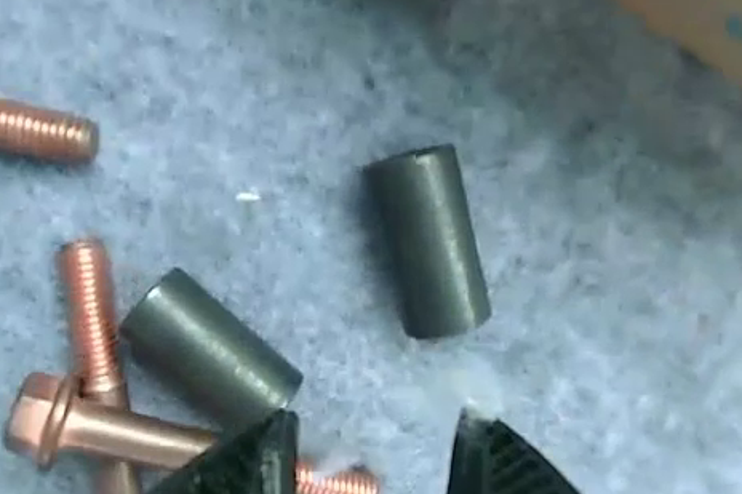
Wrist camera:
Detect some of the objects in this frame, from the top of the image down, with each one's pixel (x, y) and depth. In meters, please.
1. dark metal cylinder: [419, 195]; 0.129 m
2. dark metal cylinder: [178, 331]; 0.135 m

